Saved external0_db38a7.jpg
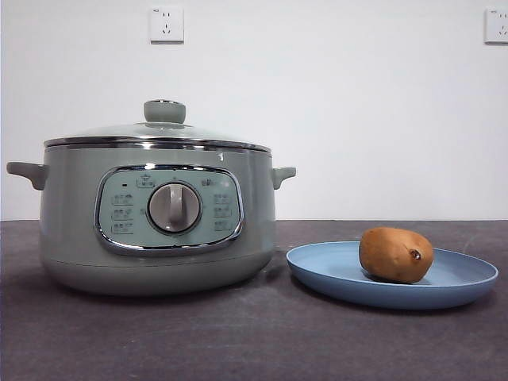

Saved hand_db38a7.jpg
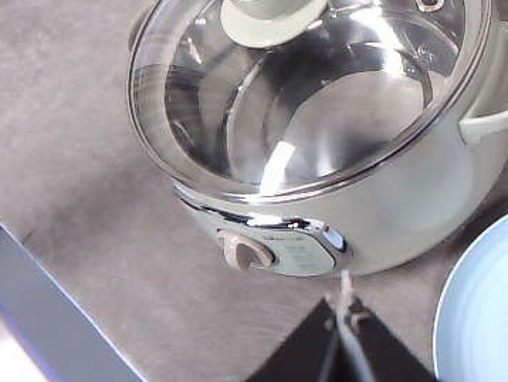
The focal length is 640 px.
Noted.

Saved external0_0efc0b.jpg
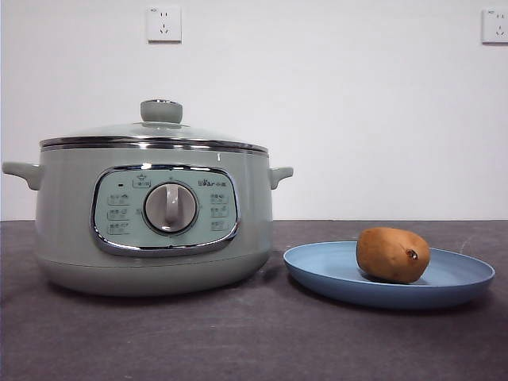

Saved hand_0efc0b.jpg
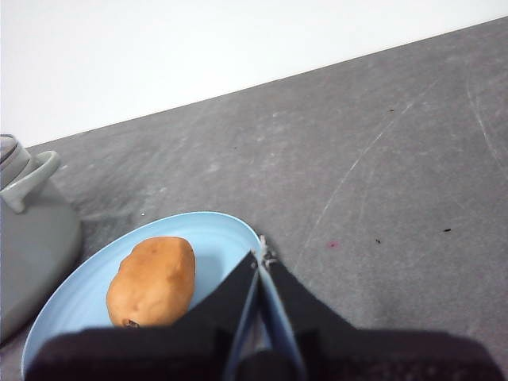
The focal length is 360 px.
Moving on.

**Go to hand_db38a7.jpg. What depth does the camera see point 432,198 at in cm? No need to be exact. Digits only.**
37

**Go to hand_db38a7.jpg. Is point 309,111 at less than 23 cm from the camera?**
No.

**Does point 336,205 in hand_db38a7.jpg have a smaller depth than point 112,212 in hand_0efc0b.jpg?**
Yes.

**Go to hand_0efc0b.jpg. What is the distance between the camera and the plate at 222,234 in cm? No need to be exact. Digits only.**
35

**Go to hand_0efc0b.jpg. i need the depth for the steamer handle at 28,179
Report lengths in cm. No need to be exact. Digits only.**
31

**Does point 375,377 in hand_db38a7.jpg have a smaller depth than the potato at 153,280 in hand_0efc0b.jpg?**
Yes.

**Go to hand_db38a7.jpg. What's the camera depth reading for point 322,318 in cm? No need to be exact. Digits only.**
12

